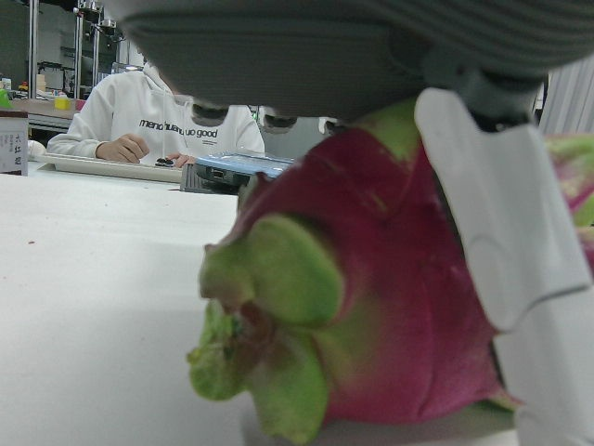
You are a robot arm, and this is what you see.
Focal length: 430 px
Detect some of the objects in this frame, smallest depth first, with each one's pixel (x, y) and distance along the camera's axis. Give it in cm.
white box: [13, 124]; 53.9 cm
blue electronic device: [221, 172]; 60.2 cm
white keyboard: [74, 163]; 85.0 cm

